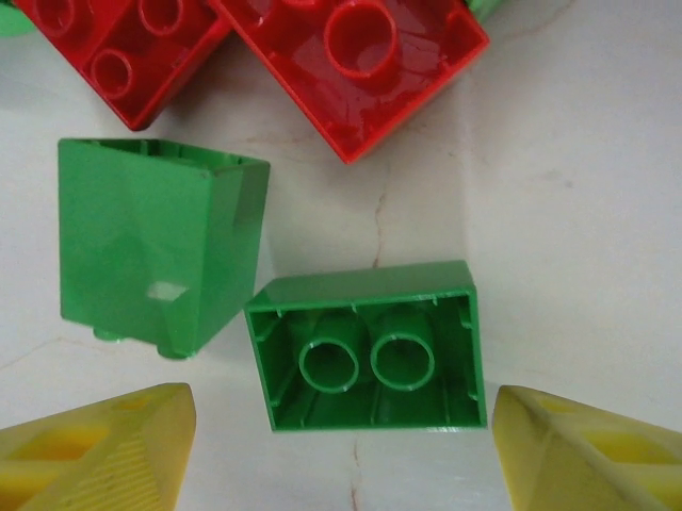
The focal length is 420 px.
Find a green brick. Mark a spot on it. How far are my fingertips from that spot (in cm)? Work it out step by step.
Where the fingertips would meet: at (344, 405), depth ≈ 9.4 cm
Green brick: at (366, 348), depth ≈ 9.5 cm
Forward = object depth − fingertip depth = 9.5 − 9.4 = 0.1 cm
Right of the fingertips ≈ 0.5 cm
Down from the fingertips ≈ -1.2 cm
Distance = √(forward² + right² + down²) = √(0.1² + 0.5² + (-1.2)²) = 1.3 cm
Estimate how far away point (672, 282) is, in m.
0.094
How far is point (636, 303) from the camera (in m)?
0.096
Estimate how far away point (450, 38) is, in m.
0.072
